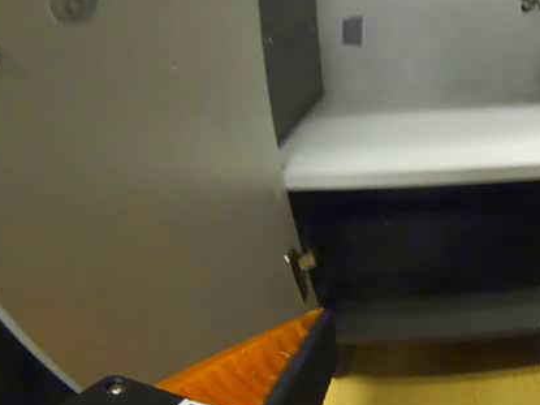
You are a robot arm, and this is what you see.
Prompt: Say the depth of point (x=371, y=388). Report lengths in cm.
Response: 39.4 centimeters.

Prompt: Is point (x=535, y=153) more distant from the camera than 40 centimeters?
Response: No.

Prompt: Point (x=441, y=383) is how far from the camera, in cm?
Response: 37.4 centimeters.

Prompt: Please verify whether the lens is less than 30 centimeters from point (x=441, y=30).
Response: No.

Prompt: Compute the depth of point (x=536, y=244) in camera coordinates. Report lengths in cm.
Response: 38.2 centimeters.

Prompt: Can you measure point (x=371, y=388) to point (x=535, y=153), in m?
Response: 0.315 meters.

